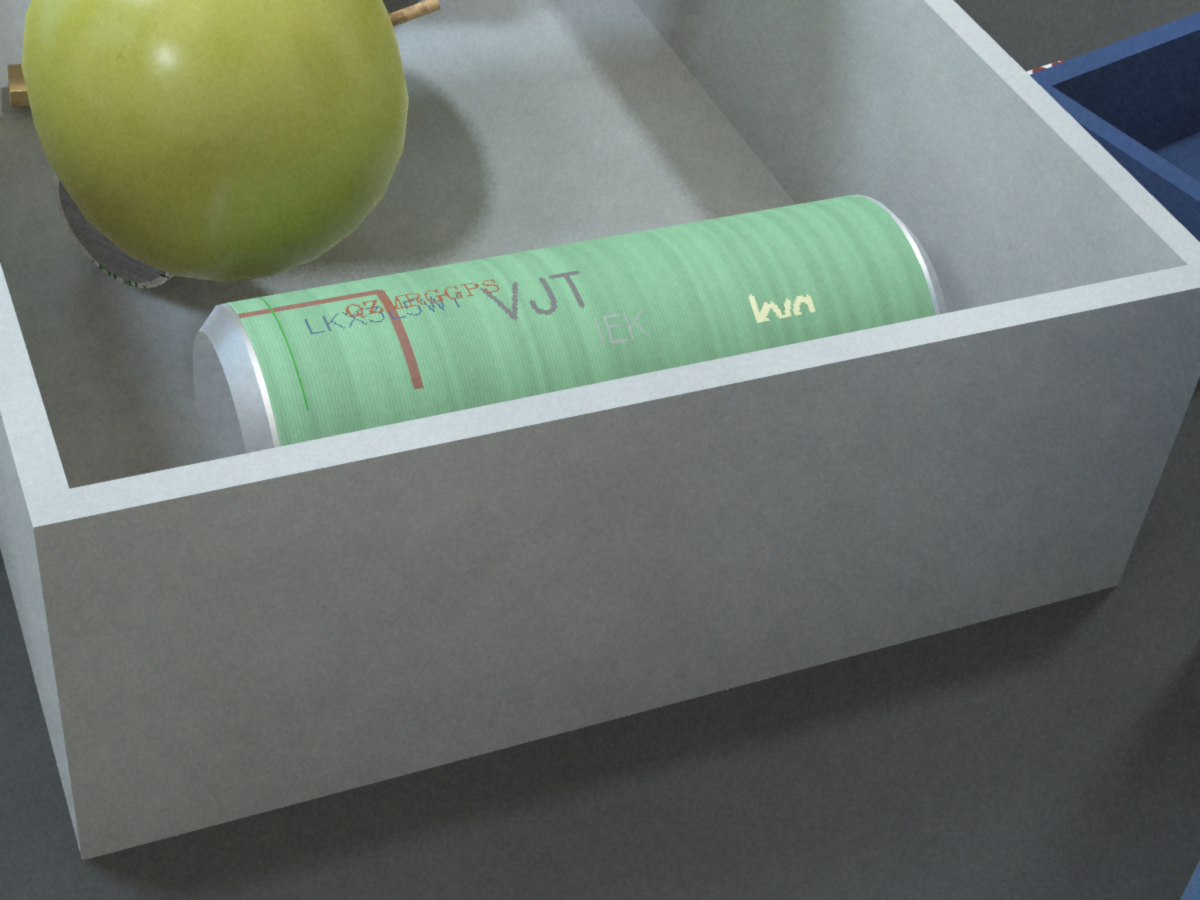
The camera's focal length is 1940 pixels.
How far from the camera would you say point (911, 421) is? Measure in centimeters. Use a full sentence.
From where the picture was taken, point (911, 421) is about 31.9 cm away.
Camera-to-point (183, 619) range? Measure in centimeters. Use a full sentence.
Along the camera's viewing axis, point (183, 619) is 28.3 cm out.
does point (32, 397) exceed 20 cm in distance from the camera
Yep
